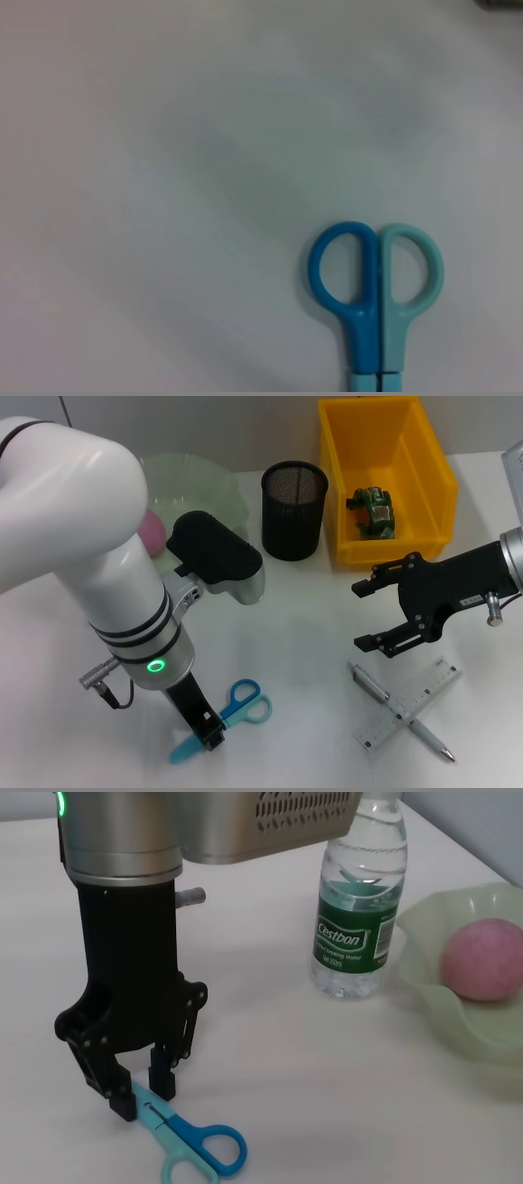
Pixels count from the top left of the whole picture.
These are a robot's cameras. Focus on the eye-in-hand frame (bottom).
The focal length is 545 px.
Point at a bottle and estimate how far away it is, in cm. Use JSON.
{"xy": [355, 903], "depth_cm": 39.0}
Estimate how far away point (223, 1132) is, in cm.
33.6
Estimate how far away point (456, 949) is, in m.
0.43
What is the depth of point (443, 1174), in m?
0.32
